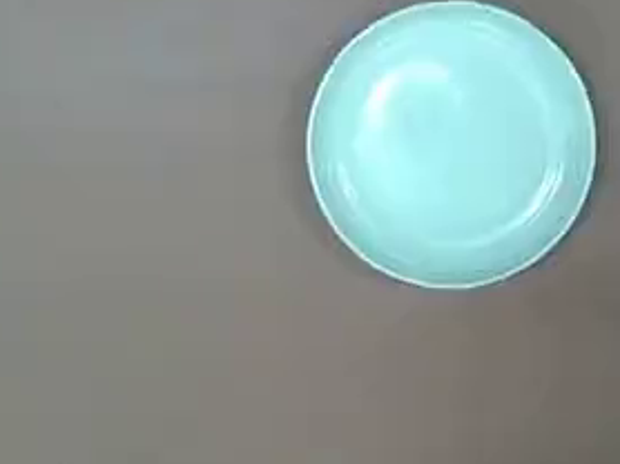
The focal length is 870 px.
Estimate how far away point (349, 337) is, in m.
0.65
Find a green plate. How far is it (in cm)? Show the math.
Position in the image: (453, 119)
Endpoints: (308, 145), (596, 145)
Apparent size = 596 - 308 = 288 px
Physical size ≈ 19.9 cm
Depth = focal length * physical size / apparent size = 870 * 19.9 / 288 = 60.1 cm
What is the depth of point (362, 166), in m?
0.62
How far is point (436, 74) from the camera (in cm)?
60.7
